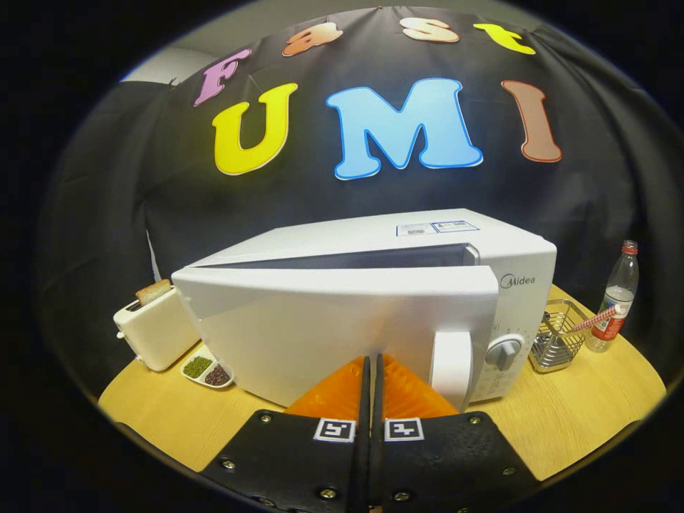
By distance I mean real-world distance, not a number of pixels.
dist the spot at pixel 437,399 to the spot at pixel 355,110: 614 millimetres
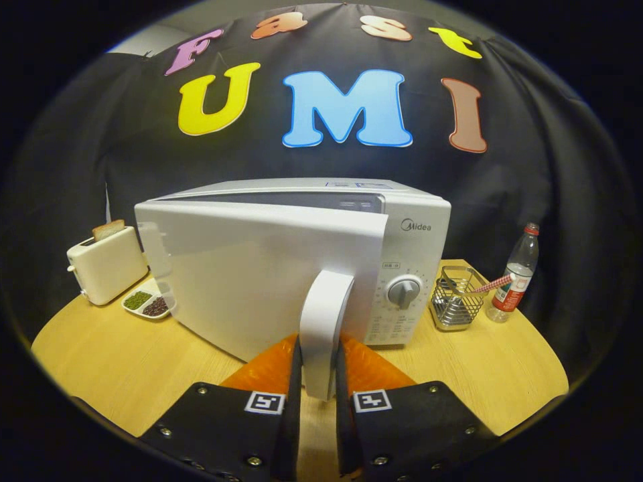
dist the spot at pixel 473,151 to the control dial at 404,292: 552 millimetres
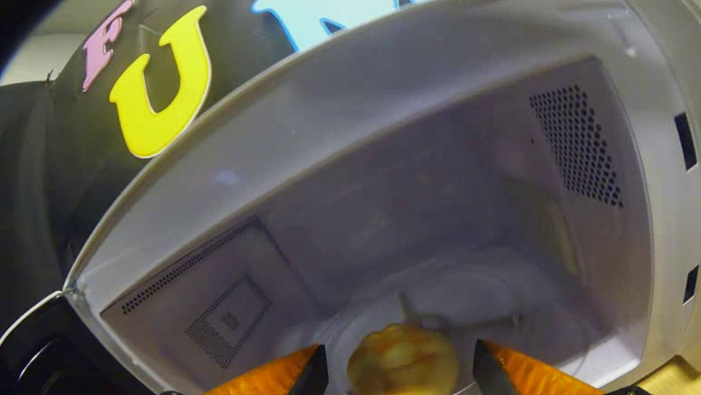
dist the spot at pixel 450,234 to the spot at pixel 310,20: 417 millimetres
